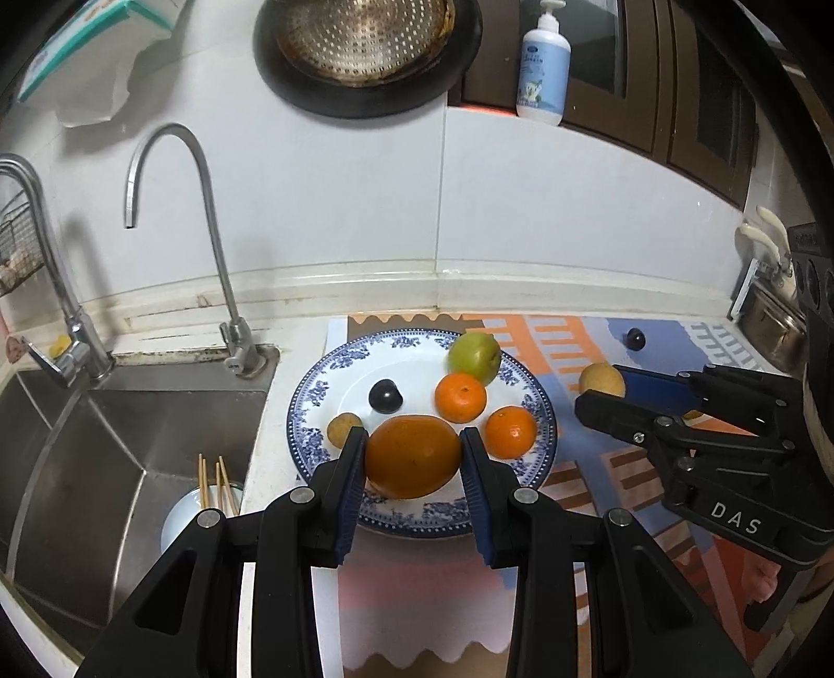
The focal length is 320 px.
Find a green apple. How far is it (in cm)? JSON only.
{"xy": [476, 351], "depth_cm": 26.8}
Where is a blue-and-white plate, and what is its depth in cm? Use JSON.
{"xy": [406, 356], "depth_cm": 31.9}
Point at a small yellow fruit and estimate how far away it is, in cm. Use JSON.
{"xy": [600, 377], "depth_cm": 13.5}
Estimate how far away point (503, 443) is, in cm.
21.4
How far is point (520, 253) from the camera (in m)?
0.383
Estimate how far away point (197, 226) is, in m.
0.304
